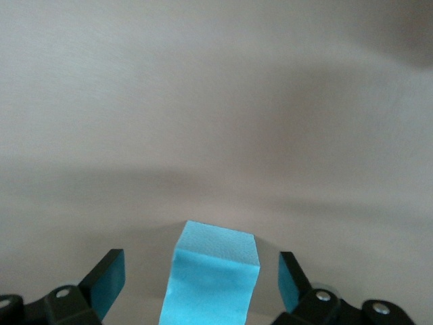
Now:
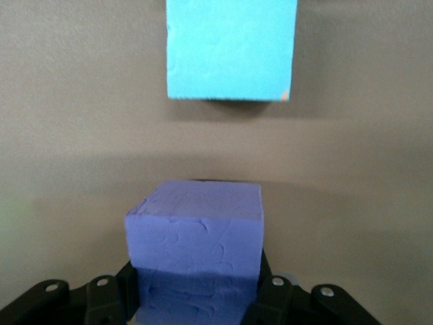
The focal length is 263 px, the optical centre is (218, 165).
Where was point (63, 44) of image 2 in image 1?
[84, 229]
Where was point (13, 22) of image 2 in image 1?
[50, 206]
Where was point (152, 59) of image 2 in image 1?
[151, 254]
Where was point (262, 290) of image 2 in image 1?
on the gripper
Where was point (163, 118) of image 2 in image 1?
[150, 296]
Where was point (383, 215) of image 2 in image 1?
out of view
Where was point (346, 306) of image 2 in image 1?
on the gripper
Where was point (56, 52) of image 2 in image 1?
[77, 233]
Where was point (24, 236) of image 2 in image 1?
out of view
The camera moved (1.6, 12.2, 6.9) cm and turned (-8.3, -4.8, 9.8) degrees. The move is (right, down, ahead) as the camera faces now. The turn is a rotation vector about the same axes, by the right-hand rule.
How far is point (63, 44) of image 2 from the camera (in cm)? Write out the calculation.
In image 1: (84, 229)
Lens distortion: small
With the camera's turn undone = (84, 229) rotated by (8.3, 4.8, -9.8) degrees = (123, 207)
Disparity in y = 207 - 44 = 163 px
Pixels from centre = 207 - 165 = 42 px
Depth = (focal length * move down - pixels from centre * move ahead) / disparity = (263 * 12.2 - 42 * 6.9) / 163 = (3208.6 - 289.8) / 163 = 2918.8 / 163 = 17.9 cm
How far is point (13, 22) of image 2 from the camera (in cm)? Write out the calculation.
In image 1: (50, 206)
Lens distortion: small
With the camera's turn undone = (50, 206) rotated by (8.3, 4.8, -9.8) degrees = (88, 191)
Disparity in y = 191 - 22 = 169 px
Pixels from centre = 191 - 165 = 26 px
Depth = (focal length * move down - pixels from centre * move ahead) / disparity = (263 * 12.2 - 26 * 6.9) / 169 = (3208.6 - 179.4) / 169 = 3029.2 / 169 = 17.9 cm
